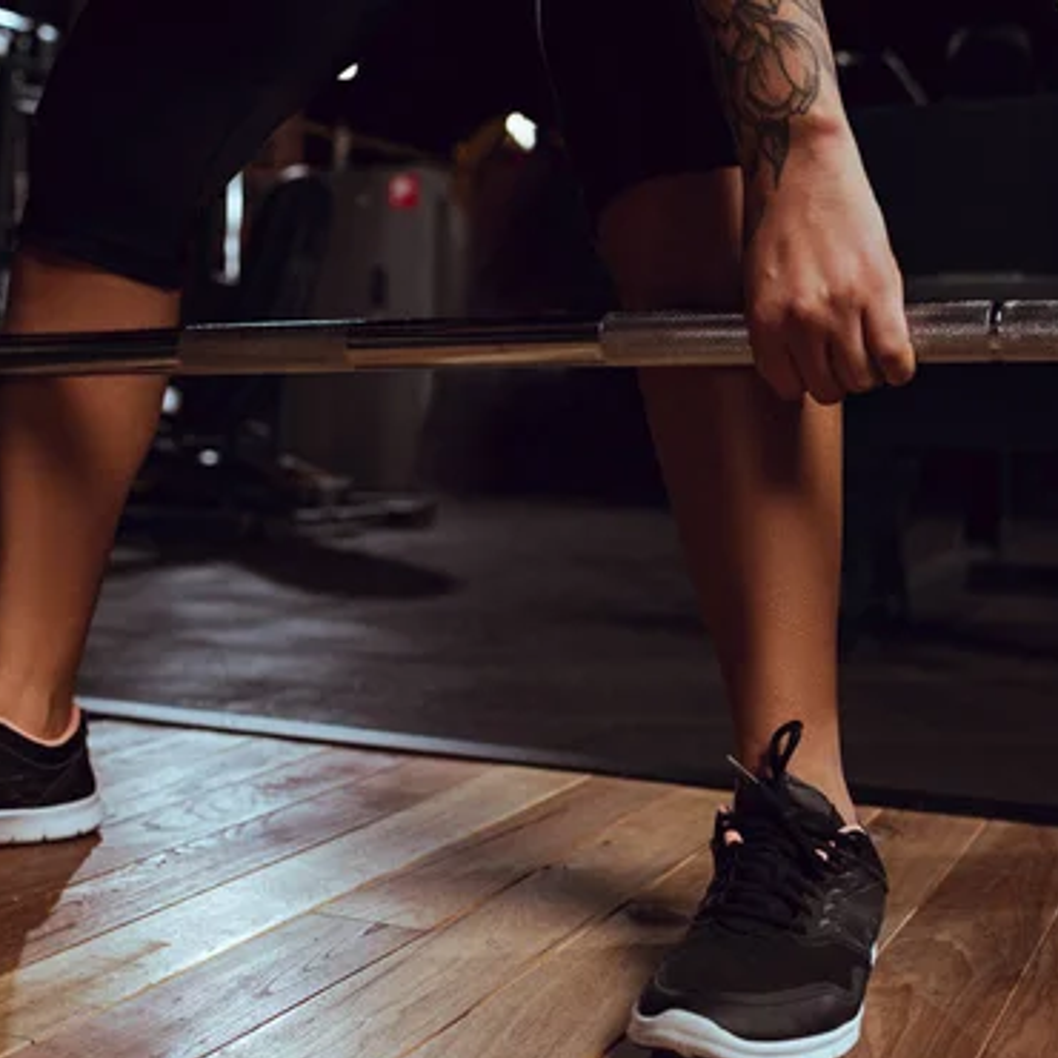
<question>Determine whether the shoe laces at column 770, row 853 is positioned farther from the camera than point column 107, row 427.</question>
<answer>No</answer>
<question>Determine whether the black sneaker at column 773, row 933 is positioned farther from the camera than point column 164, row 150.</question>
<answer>No</answer>
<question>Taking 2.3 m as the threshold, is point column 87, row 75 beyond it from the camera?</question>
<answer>No</answer>
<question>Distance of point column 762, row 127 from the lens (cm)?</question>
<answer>128</answer>
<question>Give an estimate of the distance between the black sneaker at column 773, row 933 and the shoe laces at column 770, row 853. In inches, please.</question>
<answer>2</answer>
